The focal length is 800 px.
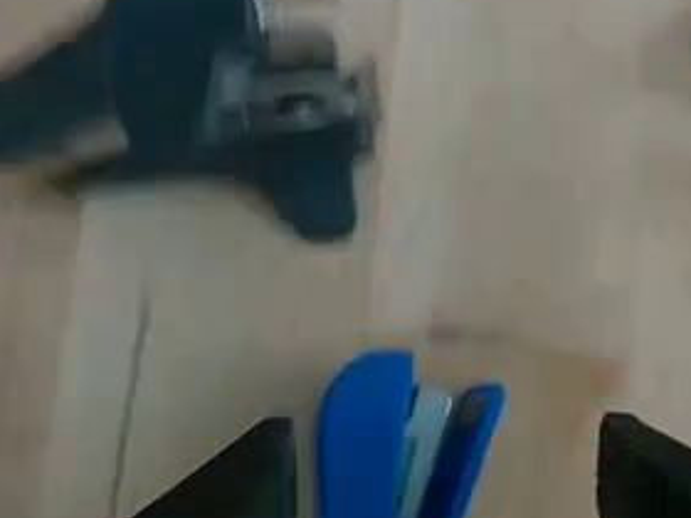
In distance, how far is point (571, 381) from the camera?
128 mm

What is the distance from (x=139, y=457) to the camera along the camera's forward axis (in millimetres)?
122

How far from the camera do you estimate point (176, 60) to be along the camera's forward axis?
3.77 inches

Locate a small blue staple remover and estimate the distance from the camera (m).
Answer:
(403,497), 0.110 m

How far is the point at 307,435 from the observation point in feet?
0.406

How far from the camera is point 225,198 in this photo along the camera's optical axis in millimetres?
132

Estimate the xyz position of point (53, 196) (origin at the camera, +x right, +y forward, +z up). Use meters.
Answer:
(-0.046, 0.131, 0.010)

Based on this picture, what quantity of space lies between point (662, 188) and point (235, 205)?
72 millimetres

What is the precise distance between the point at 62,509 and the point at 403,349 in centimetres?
5.7

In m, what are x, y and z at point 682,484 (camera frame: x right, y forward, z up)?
(0.035, 0.080, -0.024)

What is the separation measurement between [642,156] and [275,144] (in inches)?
2.48

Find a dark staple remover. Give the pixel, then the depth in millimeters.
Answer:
(198, 67), 94 millimeters

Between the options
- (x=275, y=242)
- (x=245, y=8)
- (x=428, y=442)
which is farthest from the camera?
(x=275, y=242)

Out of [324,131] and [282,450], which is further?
[324,131]

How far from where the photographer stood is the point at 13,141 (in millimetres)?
113

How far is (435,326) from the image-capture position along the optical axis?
0.423 feet

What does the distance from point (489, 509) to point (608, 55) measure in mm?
81

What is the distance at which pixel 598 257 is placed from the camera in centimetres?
13.3
